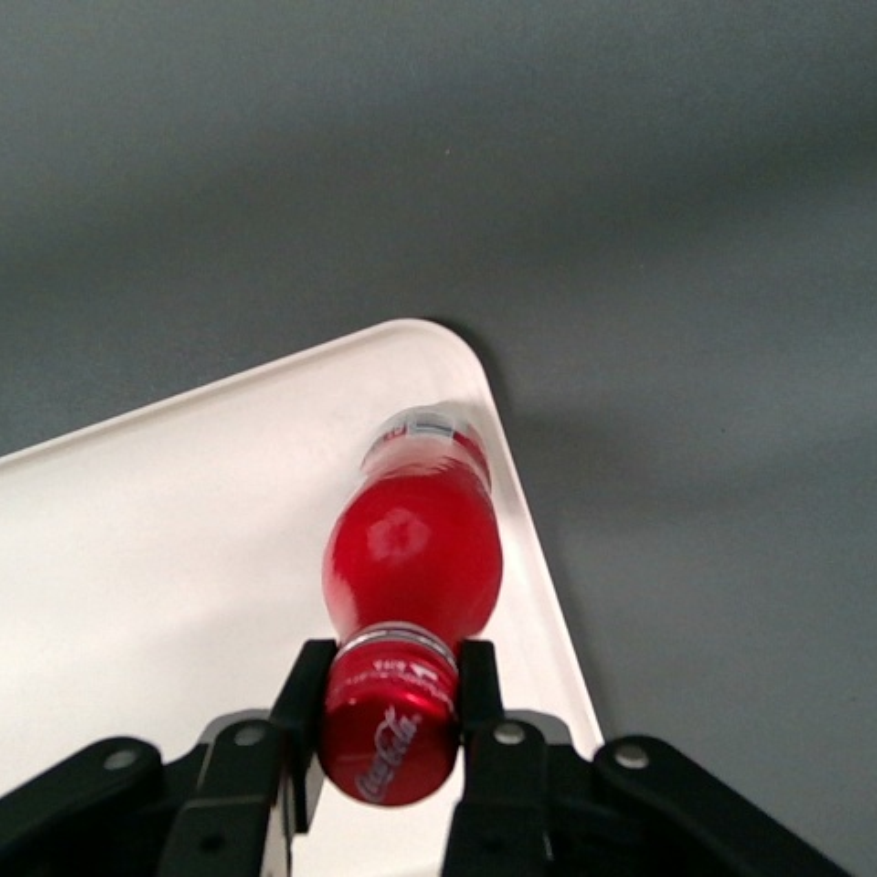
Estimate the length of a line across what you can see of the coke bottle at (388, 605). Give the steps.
True size ≈ 4.3 cm
Edge pixels: (328, 604), (493, 608)
Size in pixels = sqrt((493 - 328)^2 + (608 - 604)^2) = 165 px
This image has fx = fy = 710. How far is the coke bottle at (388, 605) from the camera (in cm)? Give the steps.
Depth = focal length * true size / size in pixels = 710 * 4.3 / 165 = 18.5 cm
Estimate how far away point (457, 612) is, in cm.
16.9
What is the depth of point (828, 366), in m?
0.293
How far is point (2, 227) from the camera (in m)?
0.317
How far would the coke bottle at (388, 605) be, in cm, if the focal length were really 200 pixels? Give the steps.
Depth = focal length * true size / size in pixels = 200 * 4.3 / 165 = 5.2 cm
